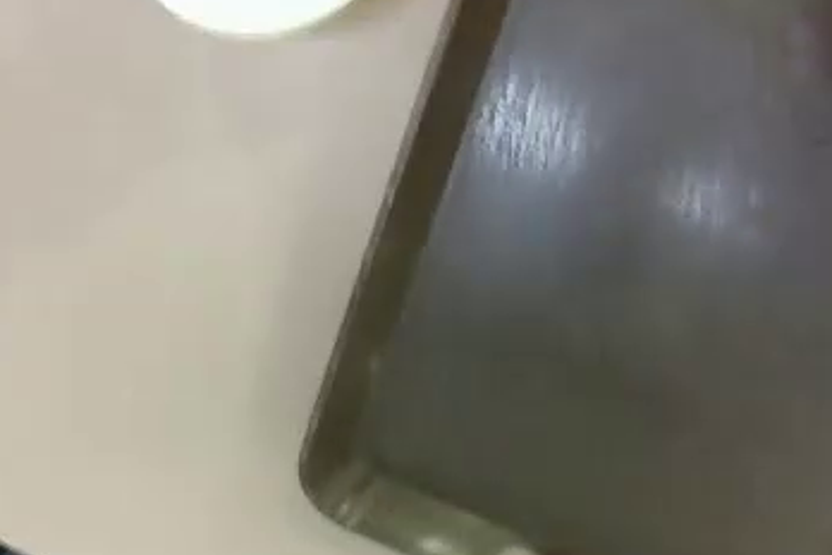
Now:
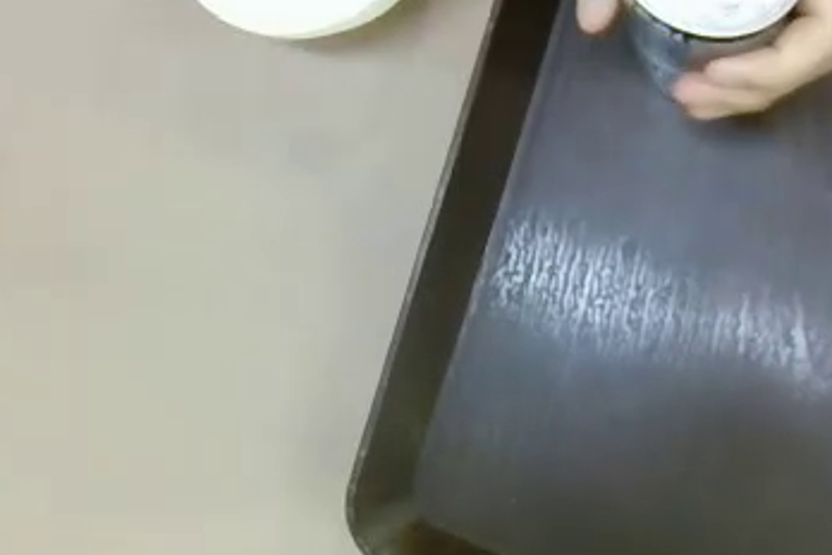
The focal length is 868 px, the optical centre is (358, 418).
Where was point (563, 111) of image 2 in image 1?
[506, 108]
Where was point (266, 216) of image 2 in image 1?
[212, 186]
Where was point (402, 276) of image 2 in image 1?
[346, 252]
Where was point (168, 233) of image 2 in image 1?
[114, 197]
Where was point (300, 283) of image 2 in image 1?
[246, 252]
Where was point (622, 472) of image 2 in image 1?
[544, 436]
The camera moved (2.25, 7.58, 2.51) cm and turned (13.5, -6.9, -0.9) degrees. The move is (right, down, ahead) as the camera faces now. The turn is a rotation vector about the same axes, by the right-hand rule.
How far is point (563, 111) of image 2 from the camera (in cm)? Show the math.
In image 1: (506, 108)
Lens distortion: too large to triangulate
Depth ≈ 31.8 cm
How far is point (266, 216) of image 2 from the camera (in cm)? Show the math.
In image 1: (212, 186)
Lens distortion: small
Corrected for the turn = (212, 186) rotated by (-13.5, 6.9, 0.9) degrees = (323, 396)
Shift in y = 396 - 216 = 180 px
Pixels from centre = 396 - 418 = -22 px
Depth = (focal length * move down - pixels from centre * move ahead) / shift = (868 * 7.58 - (-22) * 2.51) / 180 = (6579.44 - (-55.22)) / 180 = 6634.66 / 180 = 36.9 cm
